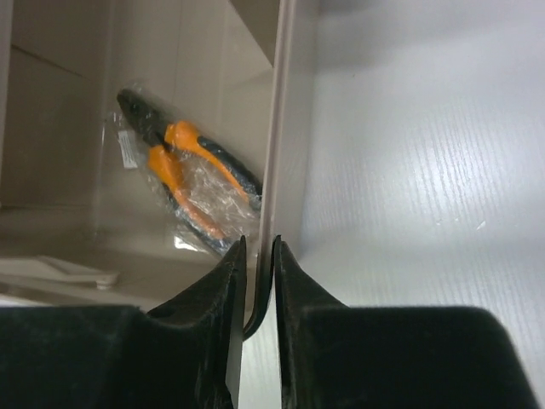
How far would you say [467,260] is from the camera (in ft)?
0.659

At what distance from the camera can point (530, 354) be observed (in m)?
0.188

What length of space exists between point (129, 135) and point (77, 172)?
5.2 cm

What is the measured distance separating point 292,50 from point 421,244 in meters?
0.139

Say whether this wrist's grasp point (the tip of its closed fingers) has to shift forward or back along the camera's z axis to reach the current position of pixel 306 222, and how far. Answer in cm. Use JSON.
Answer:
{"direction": "forward", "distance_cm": 8.6}

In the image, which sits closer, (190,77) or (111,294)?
(111,294)

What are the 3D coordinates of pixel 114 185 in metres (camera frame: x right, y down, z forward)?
(-0.139, -0.018, 0.288)

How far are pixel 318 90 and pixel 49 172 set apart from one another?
212 mm

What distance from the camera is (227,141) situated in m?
0.255

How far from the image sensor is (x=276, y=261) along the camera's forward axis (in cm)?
12.4

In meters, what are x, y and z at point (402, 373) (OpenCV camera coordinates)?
(0.012, 0.015, 0.030)

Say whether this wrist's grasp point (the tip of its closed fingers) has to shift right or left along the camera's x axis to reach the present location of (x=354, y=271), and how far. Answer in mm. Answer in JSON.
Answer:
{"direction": "right", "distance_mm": 59}

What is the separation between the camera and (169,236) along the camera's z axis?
0.267 meters

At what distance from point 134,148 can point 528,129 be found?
281mm

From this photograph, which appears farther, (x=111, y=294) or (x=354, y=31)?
(x=354, y=31)

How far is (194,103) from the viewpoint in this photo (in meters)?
0.268

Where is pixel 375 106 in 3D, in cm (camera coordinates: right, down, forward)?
(6.8, -6.7, 22.3)

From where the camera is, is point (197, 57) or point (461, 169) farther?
point (197, 57)

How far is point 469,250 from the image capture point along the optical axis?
0.659 ft

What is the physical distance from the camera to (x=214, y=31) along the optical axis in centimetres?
26.5

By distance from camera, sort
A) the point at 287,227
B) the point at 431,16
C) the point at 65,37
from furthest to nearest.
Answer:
the point at 65,37 > the point at 431,16 > the point at 287,227

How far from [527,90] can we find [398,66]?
0.250 feet

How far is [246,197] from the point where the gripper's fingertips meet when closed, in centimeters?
9.3

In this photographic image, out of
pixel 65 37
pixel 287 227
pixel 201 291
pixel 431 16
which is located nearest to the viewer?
pixel 201 291

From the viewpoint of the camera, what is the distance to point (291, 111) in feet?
0.533

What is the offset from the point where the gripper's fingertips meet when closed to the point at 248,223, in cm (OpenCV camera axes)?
(-1.3, -0.7, 8.8)

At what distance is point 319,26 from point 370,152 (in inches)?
3.92
